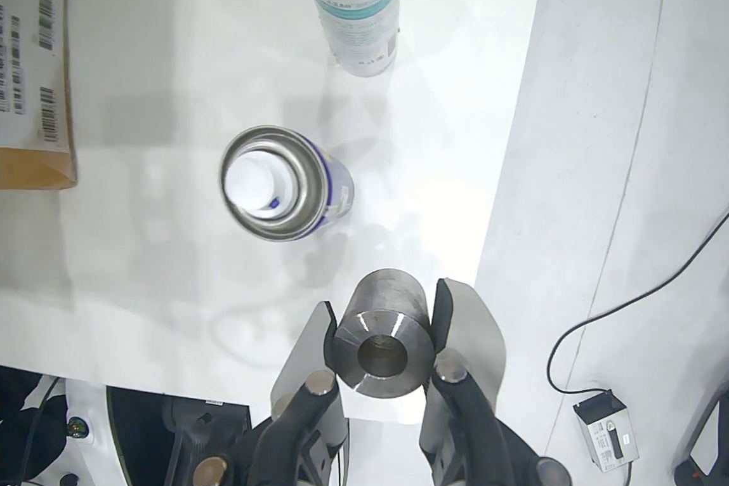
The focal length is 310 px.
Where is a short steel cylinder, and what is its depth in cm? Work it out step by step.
Location: (384, 342)
Edges: (334, 341), (429, 327)
Span in the image = sqrt((429 - 334)^2 + (341 - 327)^2) = 96 px
True span: about 3.3 cm
Depth = focal length * true span / span in the image = 310 * 3.3 / 96 = 10.7 cm
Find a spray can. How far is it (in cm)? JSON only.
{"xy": [285, 183], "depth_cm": 11.0}
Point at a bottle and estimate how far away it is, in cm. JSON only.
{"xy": [361, 13], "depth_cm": 11.6}
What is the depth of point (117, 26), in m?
0.174
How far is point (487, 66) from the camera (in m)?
0.185
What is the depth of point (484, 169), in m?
0.205
